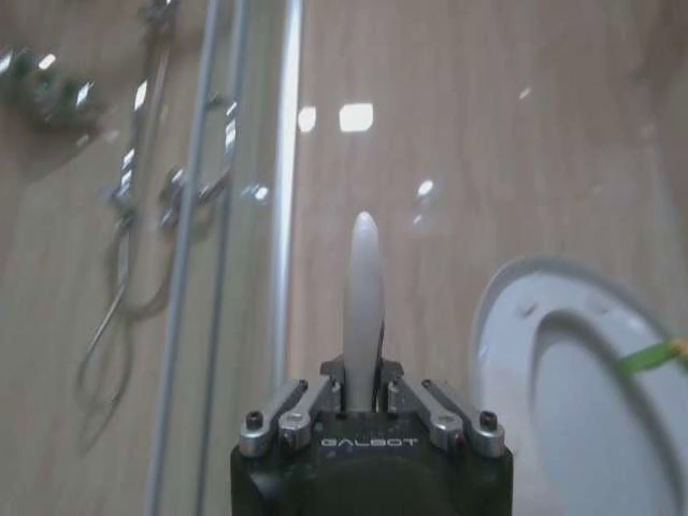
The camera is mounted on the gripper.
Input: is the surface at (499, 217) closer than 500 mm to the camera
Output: no
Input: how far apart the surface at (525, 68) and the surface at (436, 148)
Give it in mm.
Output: 290 mm
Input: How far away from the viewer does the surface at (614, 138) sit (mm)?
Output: 874 mm
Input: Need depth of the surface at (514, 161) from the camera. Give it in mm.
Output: 912 mm
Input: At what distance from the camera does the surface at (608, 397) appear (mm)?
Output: 557 mm
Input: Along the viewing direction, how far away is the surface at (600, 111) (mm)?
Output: 888 mm
